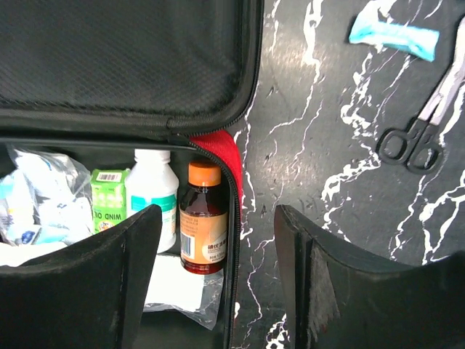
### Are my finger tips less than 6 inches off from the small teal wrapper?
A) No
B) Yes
A

